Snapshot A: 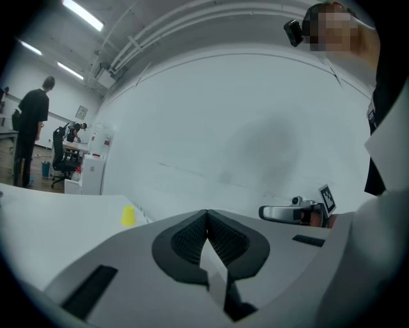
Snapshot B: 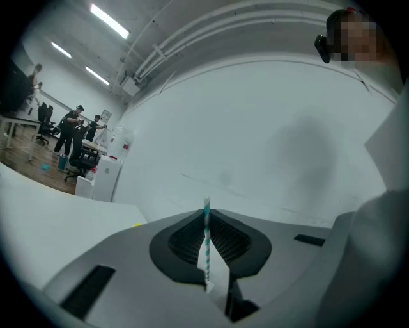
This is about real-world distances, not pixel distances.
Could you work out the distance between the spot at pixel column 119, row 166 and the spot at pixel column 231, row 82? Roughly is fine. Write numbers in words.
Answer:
one hundred fifty-four centimetres
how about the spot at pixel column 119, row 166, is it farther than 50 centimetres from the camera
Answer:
yep
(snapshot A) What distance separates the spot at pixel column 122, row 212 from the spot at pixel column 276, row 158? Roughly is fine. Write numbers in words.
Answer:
eighty-one centimetres
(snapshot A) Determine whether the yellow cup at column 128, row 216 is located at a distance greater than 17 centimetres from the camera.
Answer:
yep
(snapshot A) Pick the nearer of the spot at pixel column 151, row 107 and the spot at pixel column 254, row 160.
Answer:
the spot at pixel column 254, row 160
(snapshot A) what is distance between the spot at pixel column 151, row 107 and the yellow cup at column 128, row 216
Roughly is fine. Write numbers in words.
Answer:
eighty-eight centimetres
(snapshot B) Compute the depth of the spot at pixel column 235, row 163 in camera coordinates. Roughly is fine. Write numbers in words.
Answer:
forty centimetres
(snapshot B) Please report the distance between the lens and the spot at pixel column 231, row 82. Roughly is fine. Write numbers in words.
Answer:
fifty-nine centimetres
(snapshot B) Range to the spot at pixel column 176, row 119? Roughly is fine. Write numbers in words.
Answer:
seventy-four centimetres
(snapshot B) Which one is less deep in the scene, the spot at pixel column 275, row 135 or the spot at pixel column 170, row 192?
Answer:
the spot at pixel column 275, row 135
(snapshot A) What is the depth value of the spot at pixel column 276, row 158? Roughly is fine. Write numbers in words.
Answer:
thirty-seven centimetres
